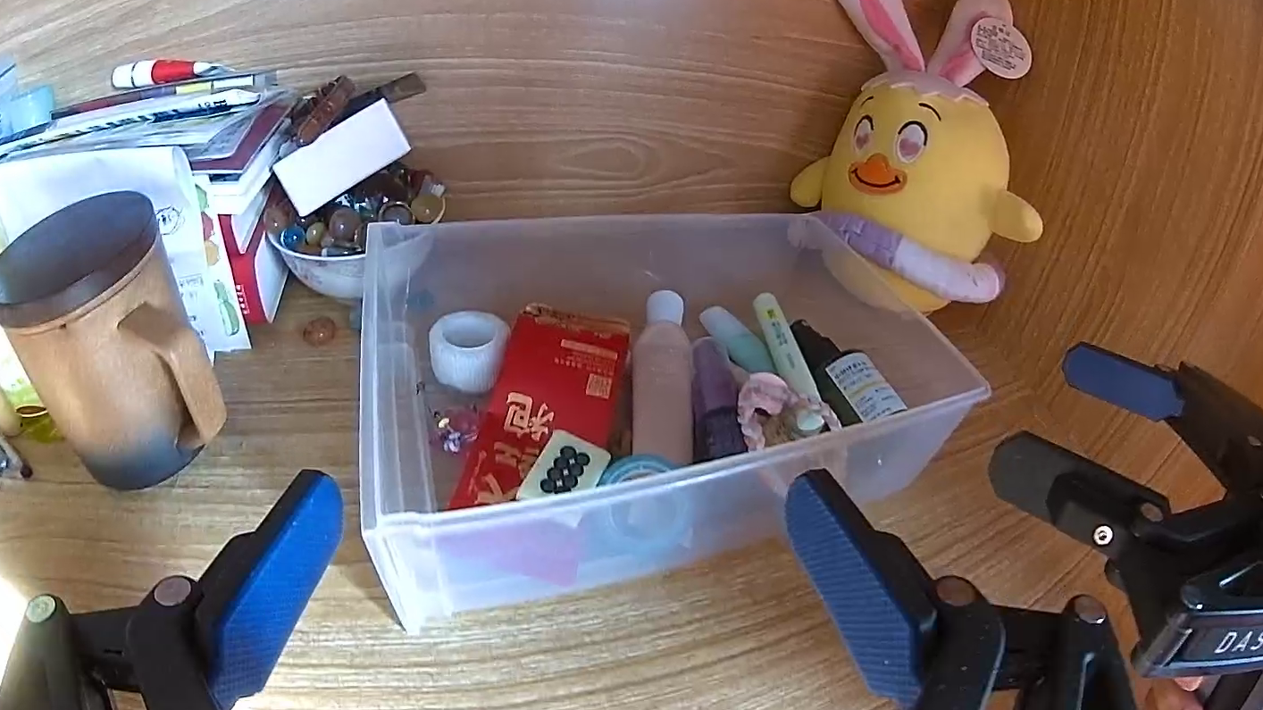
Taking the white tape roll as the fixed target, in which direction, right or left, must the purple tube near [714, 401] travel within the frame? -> Left.
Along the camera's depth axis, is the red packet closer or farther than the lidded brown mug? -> Farther.
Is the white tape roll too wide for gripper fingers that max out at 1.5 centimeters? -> Yes.
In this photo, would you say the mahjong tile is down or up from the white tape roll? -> Down.
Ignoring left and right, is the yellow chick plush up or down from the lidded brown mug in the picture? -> Up.
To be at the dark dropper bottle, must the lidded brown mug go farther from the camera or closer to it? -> Farther.
